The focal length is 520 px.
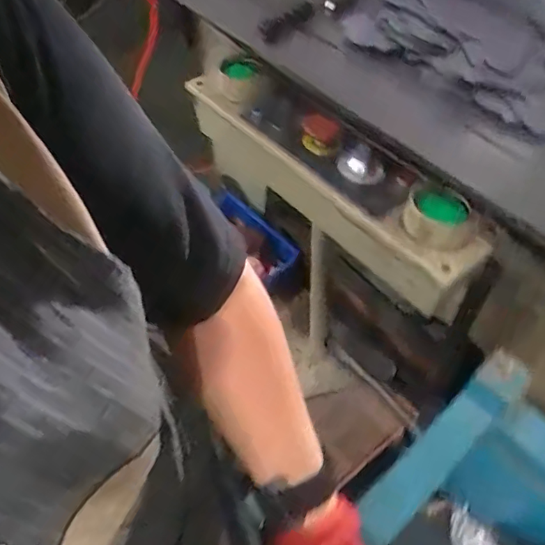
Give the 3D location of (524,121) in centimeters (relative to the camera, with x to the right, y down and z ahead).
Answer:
(33.8, -20.2, 70.3)

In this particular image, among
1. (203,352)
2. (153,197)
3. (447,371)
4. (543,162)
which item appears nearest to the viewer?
(153,197)

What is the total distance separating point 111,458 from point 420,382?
4.158ft

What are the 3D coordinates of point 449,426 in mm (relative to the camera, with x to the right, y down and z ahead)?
(178, 155, 527)

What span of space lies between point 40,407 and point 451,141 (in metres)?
0.702

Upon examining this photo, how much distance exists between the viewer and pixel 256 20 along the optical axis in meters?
0.962

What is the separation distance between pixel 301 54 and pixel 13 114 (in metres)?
0.792

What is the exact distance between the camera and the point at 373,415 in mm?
1314

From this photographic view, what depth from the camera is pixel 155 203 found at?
29.9 cm

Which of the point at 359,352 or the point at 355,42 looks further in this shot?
the point at 359,352

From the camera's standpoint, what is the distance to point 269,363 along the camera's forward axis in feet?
1.177

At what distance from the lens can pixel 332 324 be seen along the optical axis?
143.1cm

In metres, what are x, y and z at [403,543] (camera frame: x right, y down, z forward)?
(0.168, 0.348, 0.672)

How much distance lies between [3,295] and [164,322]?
0.140 metres

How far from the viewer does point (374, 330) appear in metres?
1.415

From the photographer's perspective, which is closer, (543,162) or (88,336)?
(88,336)

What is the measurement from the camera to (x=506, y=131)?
71.1 cm

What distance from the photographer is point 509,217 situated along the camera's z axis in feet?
2.541

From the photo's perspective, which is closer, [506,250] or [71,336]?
[71,336]

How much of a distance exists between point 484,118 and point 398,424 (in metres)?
0.827

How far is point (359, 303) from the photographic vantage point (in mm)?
1389

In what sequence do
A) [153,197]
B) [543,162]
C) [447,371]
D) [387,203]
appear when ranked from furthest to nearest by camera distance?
[447,371]
[387,203]
[543,162]
[153,197]

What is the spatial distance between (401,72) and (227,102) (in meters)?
0.279
